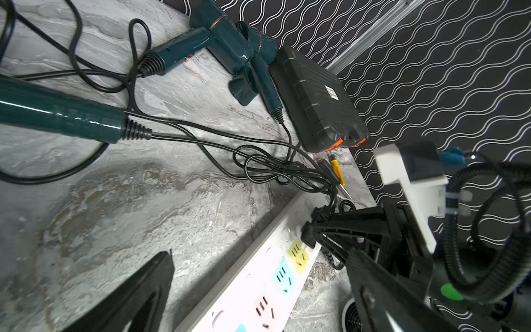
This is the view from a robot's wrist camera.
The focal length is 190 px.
depth of the white power strip: 19 cm
shift to point the jaws at the white power strip: Left: 1 cm, down: 12 cm
